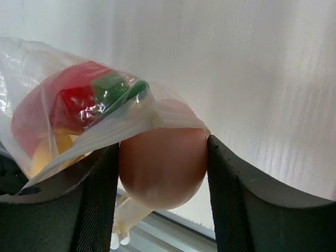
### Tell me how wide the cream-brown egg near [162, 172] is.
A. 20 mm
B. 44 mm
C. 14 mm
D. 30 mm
B. 44 mm

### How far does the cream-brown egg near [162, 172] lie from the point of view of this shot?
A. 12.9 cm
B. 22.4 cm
A. 12.9 cm

